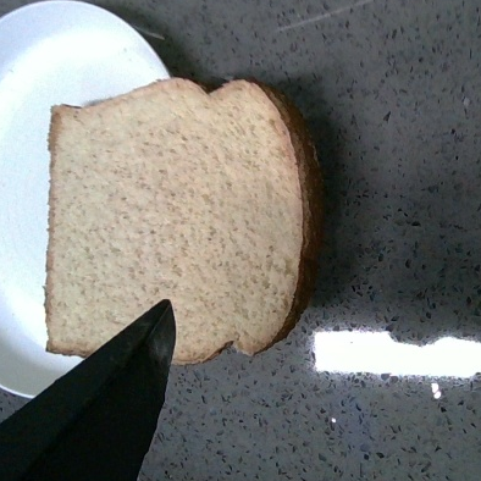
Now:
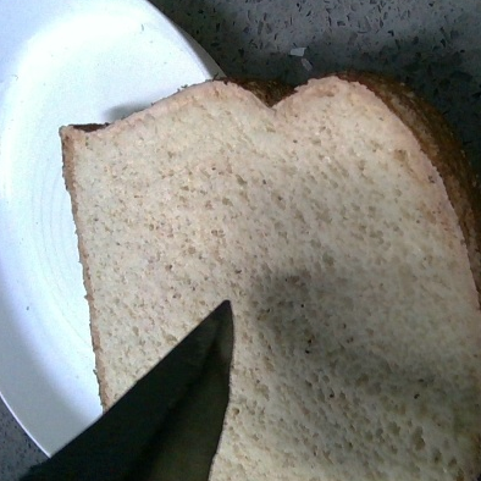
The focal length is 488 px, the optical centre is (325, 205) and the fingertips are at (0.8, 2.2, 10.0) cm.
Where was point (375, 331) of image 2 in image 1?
[249, 221]
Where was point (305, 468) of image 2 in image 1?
[199, 316]
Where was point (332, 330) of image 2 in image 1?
[226, 224]
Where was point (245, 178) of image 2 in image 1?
[187, 136]
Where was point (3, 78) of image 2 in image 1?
[0, 71]
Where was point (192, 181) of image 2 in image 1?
[151, 138]
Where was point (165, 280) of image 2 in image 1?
[119, 207]
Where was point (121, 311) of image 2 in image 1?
[77, 237]
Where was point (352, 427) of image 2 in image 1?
[230, 282]
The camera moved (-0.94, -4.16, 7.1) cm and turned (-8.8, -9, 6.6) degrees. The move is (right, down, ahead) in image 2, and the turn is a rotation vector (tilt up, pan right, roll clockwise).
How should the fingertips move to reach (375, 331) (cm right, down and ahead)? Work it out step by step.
Match in image 1: (249, 221)
Lens distortion: small
With the camera's turn undone = (249, 221) rotated by (8.8, 9, -6.6) degrees = (324, 150)
Disparity in y = 150 - 331 = -181 px
Pixels from centre = 150 - 205 = -55 px
Depth = (focal length · move down - pixels from centre · move ahead) / disparity = (488 · (-4.16) - (-55) · 7.1) / (-181) = (-2030.08 - (-390.5)) / (-181) = -1639.58 / (-181) = 9.1 cm
Right of the camera = (x - centre x) · depth / focal length = (375 - 325) · 9.1 / 488 = 0.9 cm
Down from the camera = (y - centre y) · depth / focal length = (331 - 205) · 9.1 / 488 = 2.3 cm
From the fingertips = (right, down, depth) - fingertips = (0.9, 2.3, 9.1) - (0.8, 2.2, 10.0) = (0.1, 0.1, -0.9) cm
Is that point where the fingertips would close? yes
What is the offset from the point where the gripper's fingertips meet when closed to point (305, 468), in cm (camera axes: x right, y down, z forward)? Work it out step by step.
Match in image 1: (199, 316)
Lens distortion: small
With the camera's turn undone = (199, 316) rotated by (8.8, 9, -6.6) degrees = (289, 246)
Disparity in y = 246 - 468 = -222 px
Pixels from centre = 246 - 205 = 41 px
Depth = (focal length · move down - pixels from centre · move ahead) / disparity = (488 · (-4.16) - 41 · 7.1) / (-222) = (-2030.08 - 291.1) / (-222) = -2321.18 / (-222) = 10.5 cm
Right of the camera = (x - centre x) · depth / focal length = (305 - 325) · 10.5 / 488 = -0.4 cm
Down from the camera = (y - centre y) · depth / focal length = (468 - 205) · 10.5 / 488 = 5.7 cm
From the fingertips = (right, down, depth) - fingertips = (-0.4, 5.7, 10.5) - (0.8, 2.2, 10.0) = (-1.2, 3.5, 0.5) cm
Is that point where the fingertips would close? no
